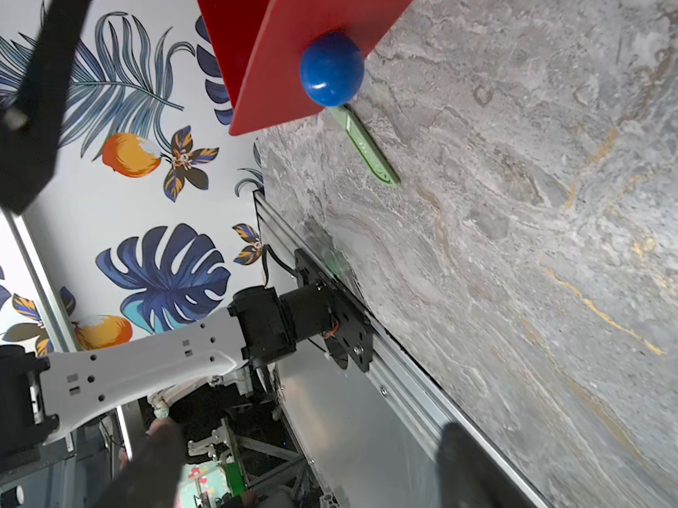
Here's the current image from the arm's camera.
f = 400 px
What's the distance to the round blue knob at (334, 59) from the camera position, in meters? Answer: The range from the camera to the round blue knob at (334, 59) is 0.179 meters.
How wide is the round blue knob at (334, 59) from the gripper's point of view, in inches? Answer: Edge to edge, the round blue knob at (334, 59) spans 1.2 inches.
